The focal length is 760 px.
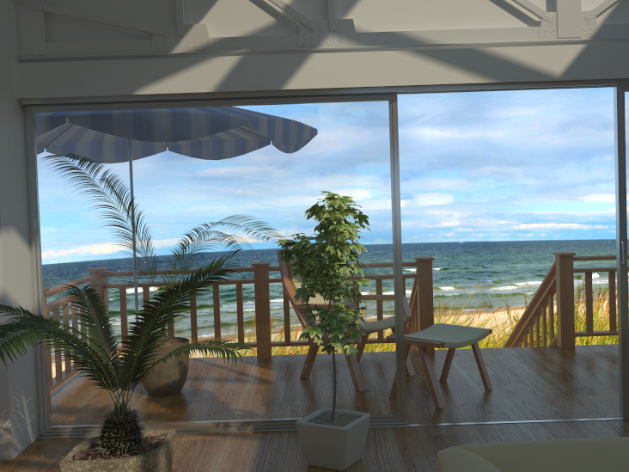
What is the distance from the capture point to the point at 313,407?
4594 millimetres

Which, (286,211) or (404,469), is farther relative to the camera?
(286,211)

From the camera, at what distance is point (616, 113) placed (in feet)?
14.5

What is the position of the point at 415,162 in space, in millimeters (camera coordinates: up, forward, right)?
(1073, 11031, 1466)

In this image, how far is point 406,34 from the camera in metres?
4.39

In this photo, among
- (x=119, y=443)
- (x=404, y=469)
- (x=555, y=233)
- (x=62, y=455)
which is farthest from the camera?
(x=555, y=233)

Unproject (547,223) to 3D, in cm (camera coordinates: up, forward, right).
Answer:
(19, 1089, 334)

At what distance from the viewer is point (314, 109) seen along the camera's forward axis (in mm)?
4497

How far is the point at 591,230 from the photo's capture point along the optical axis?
1075cm

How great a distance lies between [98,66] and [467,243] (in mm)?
7621

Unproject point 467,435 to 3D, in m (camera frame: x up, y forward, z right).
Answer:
(-1.13, 4.33, 0.87)

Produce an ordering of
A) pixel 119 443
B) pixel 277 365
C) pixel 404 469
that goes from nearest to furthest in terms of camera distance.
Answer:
pixel 119 443, pixel 404 469, pixel 277 365

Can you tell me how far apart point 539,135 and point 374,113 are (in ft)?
22.9

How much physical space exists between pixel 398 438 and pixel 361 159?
1618mm

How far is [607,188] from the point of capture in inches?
419

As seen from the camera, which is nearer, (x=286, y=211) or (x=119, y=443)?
(x=119, y=443)

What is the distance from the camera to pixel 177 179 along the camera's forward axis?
4524 millimetres

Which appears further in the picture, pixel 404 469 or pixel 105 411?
pixel 105 411

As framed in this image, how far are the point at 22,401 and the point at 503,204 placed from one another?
8062mm

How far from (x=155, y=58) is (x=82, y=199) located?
94 cm

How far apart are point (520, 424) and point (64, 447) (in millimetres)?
2645

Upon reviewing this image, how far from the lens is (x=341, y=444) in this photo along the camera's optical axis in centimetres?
380

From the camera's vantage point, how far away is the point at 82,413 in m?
4.61
